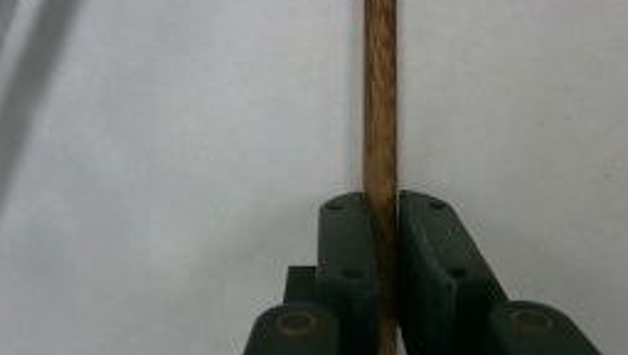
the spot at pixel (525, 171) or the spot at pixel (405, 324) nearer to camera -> spot at pixel (405, 324)
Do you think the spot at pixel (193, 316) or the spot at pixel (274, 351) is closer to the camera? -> spot at pixel (274, 351)
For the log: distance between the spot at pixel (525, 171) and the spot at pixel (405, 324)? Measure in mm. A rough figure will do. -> 45
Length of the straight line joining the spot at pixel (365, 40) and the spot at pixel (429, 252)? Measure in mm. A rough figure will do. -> 53
